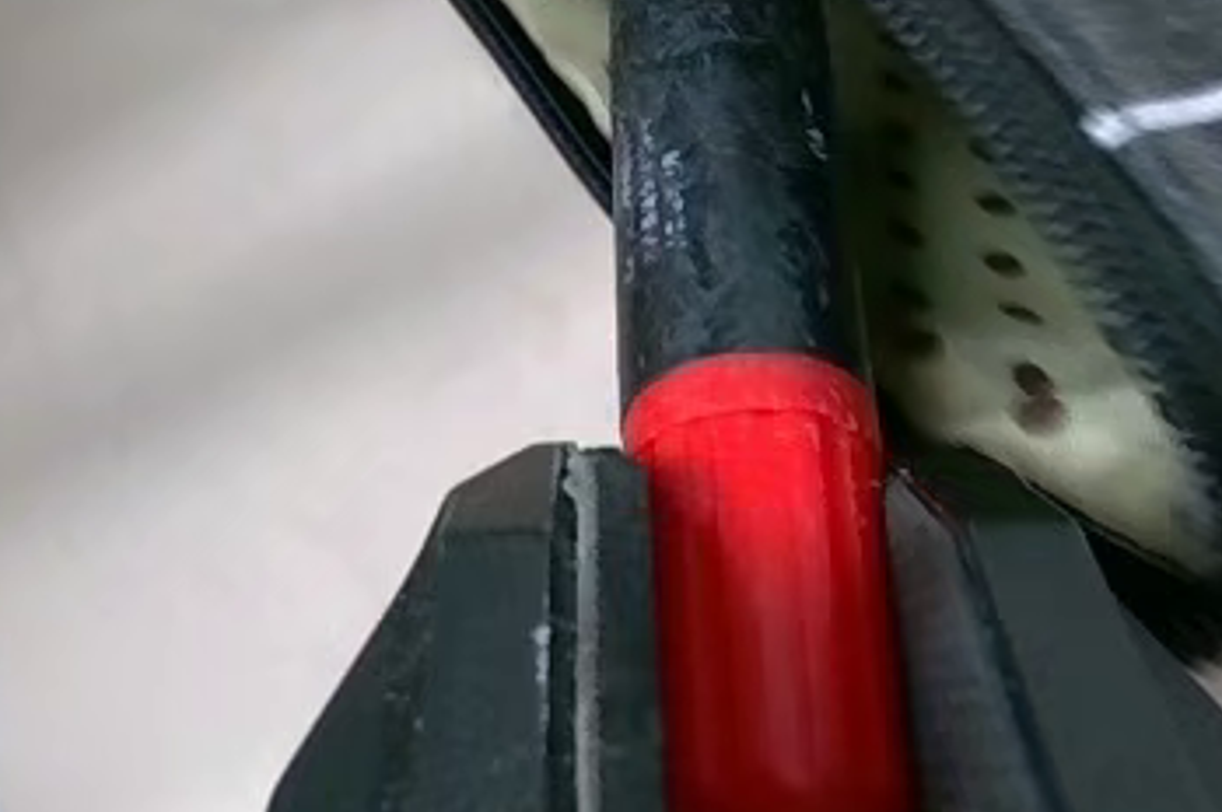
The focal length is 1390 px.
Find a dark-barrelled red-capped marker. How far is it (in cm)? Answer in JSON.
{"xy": [751, 411], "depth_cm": 8.9}
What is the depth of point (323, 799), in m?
0.063
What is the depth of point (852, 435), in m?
0.090
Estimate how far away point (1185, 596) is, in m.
0.098
